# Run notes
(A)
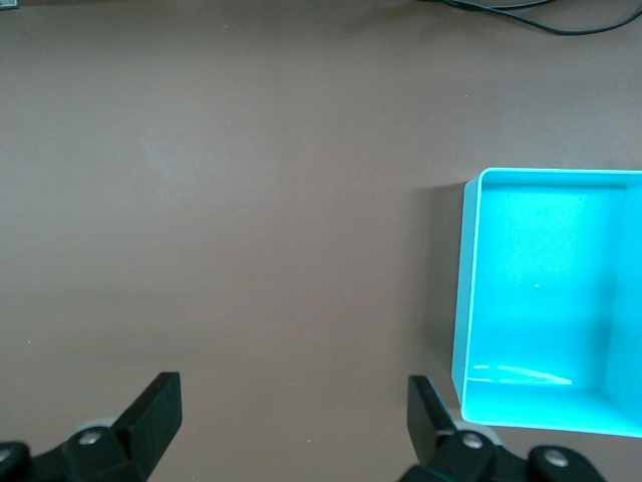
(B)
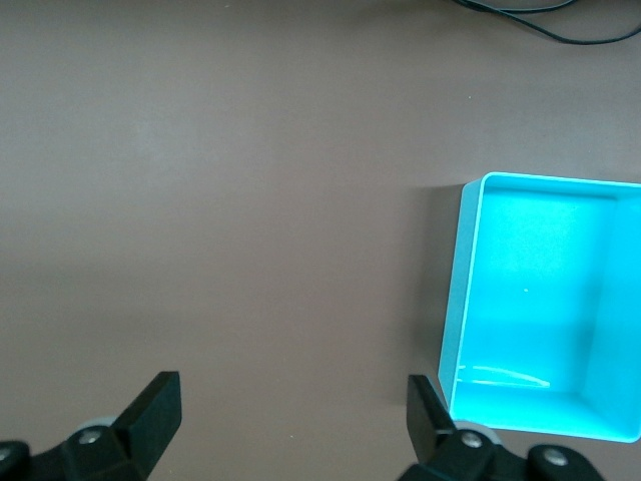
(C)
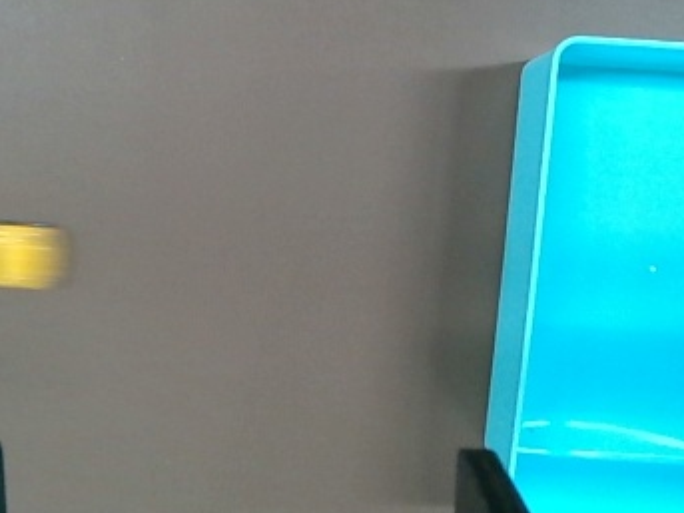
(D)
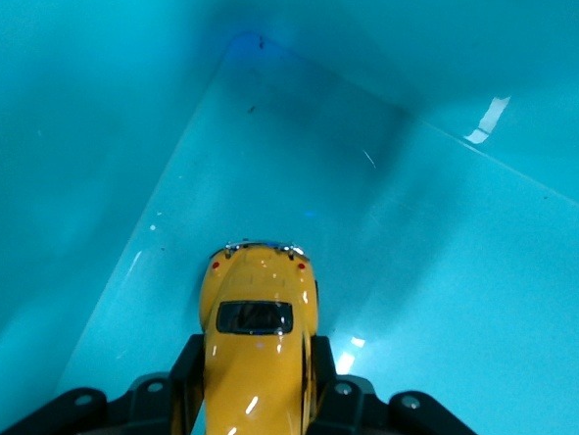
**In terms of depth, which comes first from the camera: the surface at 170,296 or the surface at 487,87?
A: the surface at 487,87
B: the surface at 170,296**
A

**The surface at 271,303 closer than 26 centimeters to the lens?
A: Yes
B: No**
A

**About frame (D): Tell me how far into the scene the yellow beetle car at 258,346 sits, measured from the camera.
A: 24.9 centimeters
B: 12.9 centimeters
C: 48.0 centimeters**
B

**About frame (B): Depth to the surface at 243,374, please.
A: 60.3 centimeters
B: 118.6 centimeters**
A

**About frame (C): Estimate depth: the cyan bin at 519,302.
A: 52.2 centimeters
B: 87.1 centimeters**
A

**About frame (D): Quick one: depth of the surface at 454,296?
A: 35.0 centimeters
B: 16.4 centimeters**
B

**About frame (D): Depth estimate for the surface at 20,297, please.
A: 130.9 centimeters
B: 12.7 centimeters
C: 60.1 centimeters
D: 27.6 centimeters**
B

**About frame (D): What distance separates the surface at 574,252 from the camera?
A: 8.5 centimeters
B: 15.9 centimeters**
B

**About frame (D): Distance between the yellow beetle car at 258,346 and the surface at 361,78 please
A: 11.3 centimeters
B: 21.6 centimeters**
A

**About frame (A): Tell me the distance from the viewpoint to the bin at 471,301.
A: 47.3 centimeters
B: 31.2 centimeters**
A

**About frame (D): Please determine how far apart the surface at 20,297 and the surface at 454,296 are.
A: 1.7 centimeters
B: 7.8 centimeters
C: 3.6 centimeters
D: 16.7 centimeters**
D

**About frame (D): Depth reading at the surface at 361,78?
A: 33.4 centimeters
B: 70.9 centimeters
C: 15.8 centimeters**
C

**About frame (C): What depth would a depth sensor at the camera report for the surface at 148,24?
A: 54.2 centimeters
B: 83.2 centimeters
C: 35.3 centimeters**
A

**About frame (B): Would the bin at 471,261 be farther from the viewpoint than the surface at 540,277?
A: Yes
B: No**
B

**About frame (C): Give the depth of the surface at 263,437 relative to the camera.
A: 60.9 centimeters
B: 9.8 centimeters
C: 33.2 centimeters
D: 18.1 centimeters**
A

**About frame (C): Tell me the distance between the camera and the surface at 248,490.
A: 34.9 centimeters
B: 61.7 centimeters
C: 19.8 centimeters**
B

